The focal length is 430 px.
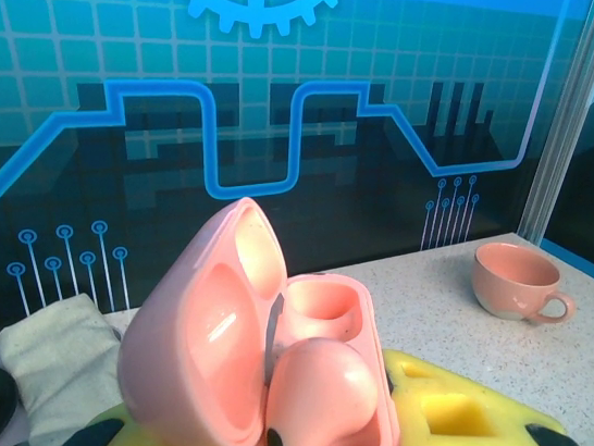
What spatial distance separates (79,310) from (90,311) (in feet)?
0.039

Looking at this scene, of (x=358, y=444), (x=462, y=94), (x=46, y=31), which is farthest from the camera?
(x=462, y=94)

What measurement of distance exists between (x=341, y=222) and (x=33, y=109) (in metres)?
0.426

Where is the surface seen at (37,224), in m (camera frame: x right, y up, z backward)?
(-0.294, -0.002, -0.490)

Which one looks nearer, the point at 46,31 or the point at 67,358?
the point at 46,31

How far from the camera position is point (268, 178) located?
586 mm

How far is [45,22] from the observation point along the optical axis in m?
0.416

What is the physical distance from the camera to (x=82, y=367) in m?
0.443

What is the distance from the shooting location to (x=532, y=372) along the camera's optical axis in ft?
1.658

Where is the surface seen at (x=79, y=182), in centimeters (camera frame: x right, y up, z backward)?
(-24.6, 4.6, -49.0)

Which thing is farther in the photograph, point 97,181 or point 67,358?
point 97,181

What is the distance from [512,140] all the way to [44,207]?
2.444 ft

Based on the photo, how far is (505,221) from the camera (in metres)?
0.845

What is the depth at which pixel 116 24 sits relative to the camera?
1.441 feet

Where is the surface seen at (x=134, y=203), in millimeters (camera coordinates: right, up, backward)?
(-198, 23, -526)

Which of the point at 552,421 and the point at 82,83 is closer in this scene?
the point at 552,421

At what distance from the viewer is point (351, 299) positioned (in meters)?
0.096

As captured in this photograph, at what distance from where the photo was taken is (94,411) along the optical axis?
386mm

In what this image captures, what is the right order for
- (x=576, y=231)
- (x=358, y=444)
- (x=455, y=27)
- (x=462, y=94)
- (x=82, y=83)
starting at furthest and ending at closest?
(x=576, y=231)
(x=462, y=94)
(x=455, y=27)
(x=82, y=83)
(x=358, y=444)

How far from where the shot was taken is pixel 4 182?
46.0 centimetres

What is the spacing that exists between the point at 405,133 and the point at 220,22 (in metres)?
0.319

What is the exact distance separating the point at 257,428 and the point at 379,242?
67.7 cm

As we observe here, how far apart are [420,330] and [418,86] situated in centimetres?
35.4
